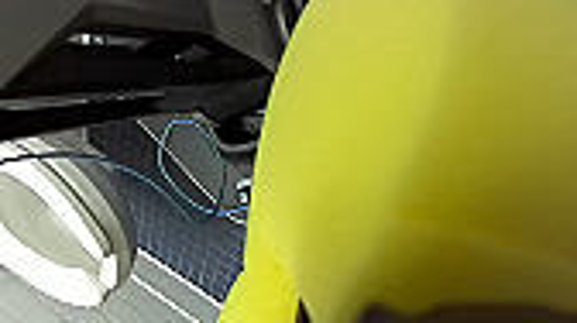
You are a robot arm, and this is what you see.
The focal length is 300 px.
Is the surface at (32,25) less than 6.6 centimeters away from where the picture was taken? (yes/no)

No.

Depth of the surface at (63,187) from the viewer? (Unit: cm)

57.9

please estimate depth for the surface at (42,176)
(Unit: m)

0.576

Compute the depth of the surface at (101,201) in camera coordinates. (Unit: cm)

59.5

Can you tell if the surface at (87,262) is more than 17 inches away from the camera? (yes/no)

Yes.

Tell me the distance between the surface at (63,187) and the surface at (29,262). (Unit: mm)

320

